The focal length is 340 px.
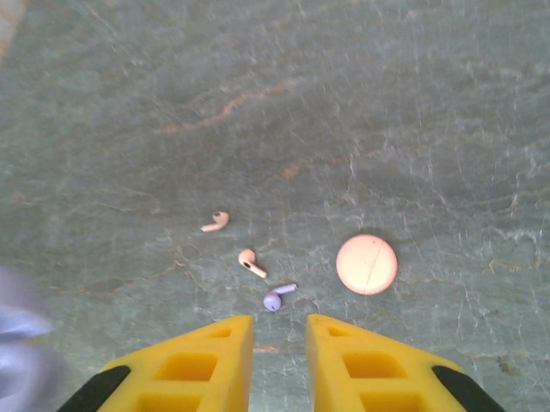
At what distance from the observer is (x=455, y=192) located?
28.9 centimetres

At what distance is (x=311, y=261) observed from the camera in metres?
0.309

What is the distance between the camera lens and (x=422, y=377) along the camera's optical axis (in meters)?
0.059

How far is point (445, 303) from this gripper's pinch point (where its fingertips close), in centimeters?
22.4

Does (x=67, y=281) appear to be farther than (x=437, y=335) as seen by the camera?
Yes

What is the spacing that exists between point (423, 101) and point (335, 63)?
0.337 ft

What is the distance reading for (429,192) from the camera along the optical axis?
29.5 centimetres

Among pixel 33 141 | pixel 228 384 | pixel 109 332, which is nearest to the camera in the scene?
pixel 228 384

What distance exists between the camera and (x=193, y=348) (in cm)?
7.0

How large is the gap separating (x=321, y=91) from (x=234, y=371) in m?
0.334

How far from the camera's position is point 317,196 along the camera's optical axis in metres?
0.325

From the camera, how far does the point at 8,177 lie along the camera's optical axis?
0.468m

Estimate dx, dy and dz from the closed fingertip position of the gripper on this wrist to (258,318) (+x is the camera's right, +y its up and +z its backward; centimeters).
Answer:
(-1.9, -7.1, -21.5)

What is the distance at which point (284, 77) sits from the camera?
375 millimetres

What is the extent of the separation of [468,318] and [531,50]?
24.8 cm

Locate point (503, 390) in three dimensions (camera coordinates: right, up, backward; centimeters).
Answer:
(16.3, -13.6, -24.1)

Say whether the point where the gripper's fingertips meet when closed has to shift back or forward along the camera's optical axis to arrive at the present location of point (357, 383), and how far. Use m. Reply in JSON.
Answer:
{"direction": "back", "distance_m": 0.035}

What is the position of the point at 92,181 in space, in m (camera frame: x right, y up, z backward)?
(-0.233, 0.027, -0.417)

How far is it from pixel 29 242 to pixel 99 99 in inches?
8.18

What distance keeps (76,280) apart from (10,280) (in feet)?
1.115

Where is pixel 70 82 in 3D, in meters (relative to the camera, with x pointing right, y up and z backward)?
(-0.303, 0.176, -0.485)

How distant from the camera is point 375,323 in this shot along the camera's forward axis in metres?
0.279

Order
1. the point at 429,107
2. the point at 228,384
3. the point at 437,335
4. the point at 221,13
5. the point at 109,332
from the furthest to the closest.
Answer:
the point at 221,13, the point at 109,332, the point at 429,107, the point at 437,335, the point at 228,384

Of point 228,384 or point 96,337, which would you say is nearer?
point 228,384

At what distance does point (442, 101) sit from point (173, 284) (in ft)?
1.048

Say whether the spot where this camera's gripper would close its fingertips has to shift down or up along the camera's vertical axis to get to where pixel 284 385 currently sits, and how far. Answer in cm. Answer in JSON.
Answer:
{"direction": "down", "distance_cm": 12.1}

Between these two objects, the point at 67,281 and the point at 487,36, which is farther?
the point at 67,281
